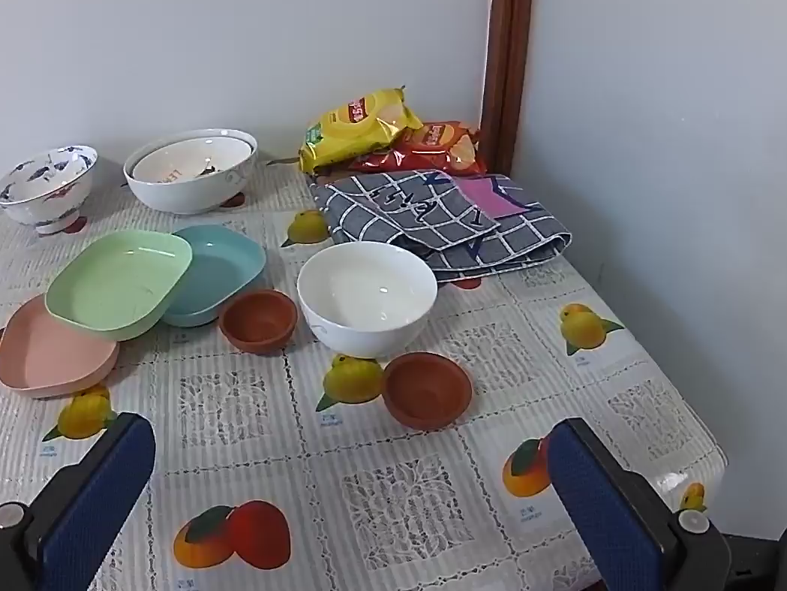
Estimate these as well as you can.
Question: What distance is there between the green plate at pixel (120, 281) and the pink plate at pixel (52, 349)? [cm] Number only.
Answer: 10.2

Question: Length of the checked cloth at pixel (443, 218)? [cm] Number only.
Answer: 28.0

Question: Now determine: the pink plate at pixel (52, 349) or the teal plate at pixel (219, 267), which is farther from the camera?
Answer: teal plate

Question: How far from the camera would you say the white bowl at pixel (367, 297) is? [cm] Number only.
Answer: 45.1

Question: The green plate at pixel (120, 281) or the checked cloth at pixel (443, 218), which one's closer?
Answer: green plate

